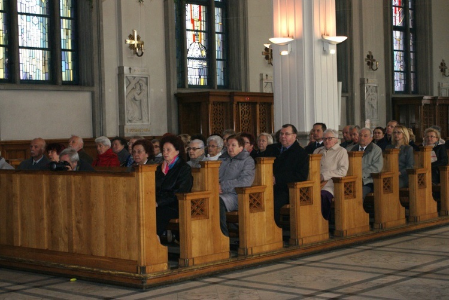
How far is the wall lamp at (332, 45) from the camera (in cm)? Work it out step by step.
Edge pixels: (321, 38), (347, 38)
Physical size: about 39.4 cm
Apparent size = 347 - 321 = 26 px
Focal length: about 700 px
Distance from the camera = focal length * physical size / apparent size = 700 * 39.4 / 26 = 1060.8 cm
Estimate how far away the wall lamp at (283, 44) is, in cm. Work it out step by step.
Edge pixels: (268, 40), (294, 40)
Physical size: about 37.9 cm
Apparent size = 294 - 268 = 26 px
Distance from the camera = focal length * physical size / apparent size = 700 * 37.9 / 26 = 1020.4 cm
